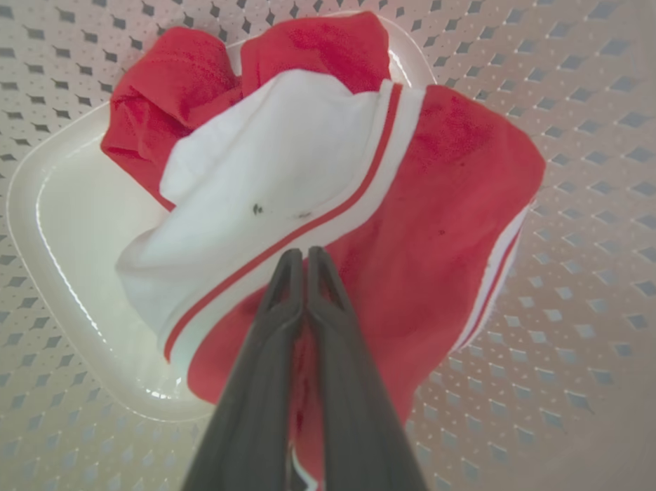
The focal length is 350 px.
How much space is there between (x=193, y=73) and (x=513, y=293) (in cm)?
19.6

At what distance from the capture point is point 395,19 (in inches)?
7.09

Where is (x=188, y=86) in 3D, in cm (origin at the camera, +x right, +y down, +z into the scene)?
(-6.1, -7.0, 14.6)

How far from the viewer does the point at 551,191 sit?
16.7 centimetres

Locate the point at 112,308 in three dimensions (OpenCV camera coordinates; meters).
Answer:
(-0.132, 0.039, 0.205)

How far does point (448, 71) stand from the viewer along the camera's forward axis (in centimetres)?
18.4

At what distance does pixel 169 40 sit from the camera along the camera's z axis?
14.1 centimetres

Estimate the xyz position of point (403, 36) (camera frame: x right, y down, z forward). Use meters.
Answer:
(0.041, -0.116, 0.188)

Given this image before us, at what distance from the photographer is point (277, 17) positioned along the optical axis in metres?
0.154

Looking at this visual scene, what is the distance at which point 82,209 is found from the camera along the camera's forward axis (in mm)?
191

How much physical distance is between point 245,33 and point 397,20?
8.1cm

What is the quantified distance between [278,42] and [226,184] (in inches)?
2.73

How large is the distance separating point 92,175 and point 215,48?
0.103 metres

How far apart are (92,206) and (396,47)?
195 mm

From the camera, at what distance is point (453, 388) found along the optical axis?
176mm

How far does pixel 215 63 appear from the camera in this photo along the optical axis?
0.151 meters

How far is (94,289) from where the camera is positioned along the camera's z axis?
200 mm
